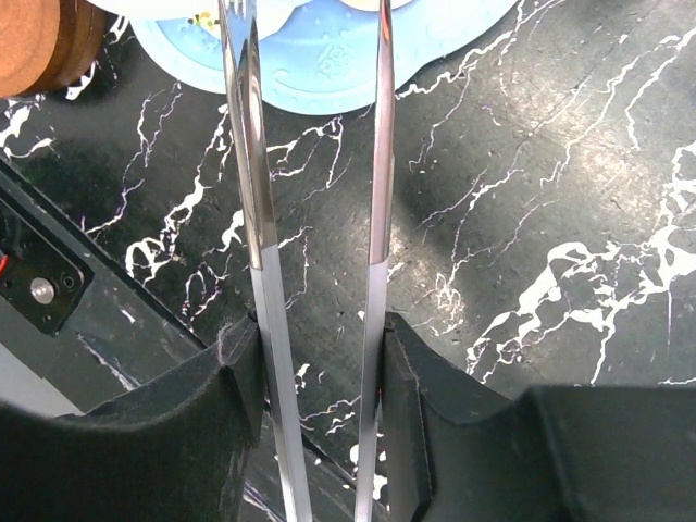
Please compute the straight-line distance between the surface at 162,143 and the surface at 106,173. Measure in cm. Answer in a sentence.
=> The straight-line distance between the surface at 162,143 and the surface at 106,173 is 5.0 cm.
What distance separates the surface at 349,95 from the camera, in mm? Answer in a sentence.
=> The estimated depth of the surface at 349,95 from the camera is 245 mm.
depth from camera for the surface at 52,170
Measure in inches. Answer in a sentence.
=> From the lens, the surface at 52,170 is about 12.8 in away.
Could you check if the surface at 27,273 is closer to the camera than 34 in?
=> Yes.
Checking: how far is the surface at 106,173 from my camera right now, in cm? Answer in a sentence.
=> From where the picture was taken, the surface at 106,173 is about 31.6 cm away.
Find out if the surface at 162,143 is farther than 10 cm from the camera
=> Yes.
